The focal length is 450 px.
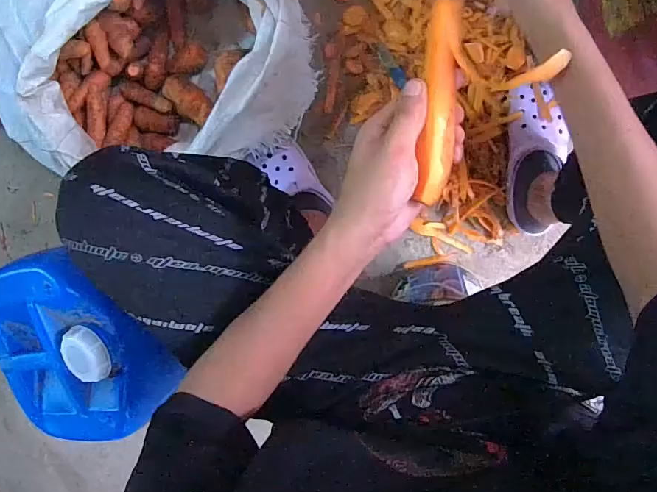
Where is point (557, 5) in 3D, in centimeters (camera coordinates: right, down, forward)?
(14.6, -15.1, 23.3)

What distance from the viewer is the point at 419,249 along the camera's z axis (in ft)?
2.396

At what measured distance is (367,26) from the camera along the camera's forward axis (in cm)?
64.8

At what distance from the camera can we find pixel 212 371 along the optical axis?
13.34 inches

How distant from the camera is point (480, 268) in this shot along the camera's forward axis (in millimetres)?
725

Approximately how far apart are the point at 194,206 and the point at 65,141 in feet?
1.289

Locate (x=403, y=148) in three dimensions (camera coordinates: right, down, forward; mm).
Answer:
(51, -66, 300)

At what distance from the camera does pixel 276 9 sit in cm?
55.5

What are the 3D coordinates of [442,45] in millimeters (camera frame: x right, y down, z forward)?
(79, -139, 286)

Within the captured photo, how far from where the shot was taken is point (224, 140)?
659mm

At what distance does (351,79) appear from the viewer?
0.679m

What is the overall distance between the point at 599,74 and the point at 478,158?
0.414m

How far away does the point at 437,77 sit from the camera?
11.55 inches

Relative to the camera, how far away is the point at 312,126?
0.712m

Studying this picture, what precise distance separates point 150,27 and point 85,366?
1.858 ft
